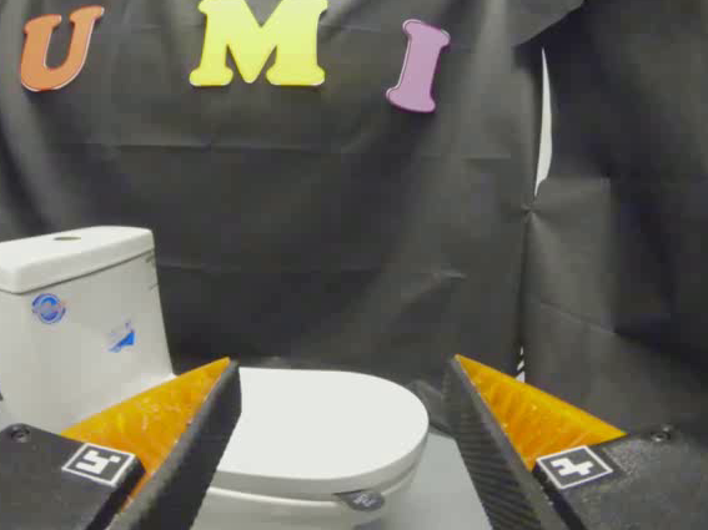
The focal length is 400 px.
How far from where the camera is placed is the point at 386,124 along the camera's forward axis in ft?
3.52

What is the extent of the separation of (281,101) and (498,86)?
2.070 feet

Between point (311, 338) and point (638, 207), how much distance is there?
1035mm

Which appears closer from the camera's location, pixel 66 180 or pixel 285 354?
pixel 66 180

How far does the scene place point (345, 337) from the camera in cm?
129.3

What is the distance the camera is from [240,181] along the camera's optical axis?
1096mm

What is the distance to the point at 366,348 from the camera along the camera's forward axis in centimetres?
128.9

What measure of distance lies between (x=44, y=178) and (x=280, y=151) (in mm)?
794

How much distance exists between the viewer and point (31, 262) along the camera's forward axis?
0.36 meters

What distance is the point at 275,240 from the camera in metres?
1.17

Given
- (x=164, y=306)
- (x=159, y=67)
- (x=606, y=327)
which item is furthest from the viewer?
(x=164, y=306)

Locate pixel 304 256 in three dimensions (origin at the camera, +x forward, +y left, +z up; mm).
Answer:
(1197, 149, 28)

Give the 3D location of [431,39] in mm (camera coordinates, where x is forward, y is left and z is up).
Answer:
(982, -232, 747)

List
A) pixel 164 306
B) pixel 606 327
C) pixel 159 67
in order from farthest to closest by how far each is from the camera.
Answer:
1. pixel 164 306
2. pixel 159 67
3. pixel 606 327

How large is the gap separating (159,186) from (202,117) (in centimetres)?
26.7

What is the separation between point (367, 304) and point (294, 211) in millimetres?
404

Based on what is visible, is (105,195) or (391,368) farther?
(391,368)

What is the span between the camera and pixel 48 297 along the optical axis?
1.266 feet

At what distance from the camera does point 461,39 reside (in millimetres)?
992

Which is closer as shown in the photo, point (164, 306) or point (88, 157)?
point (88, 157)

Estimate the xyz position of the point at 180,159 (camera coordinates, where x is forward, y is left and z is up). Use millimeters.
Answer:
(1045, 503, 336)

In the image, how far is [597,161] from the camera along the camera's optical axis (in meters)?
0.78

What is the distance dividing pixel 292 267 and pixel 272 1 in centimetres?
92.6
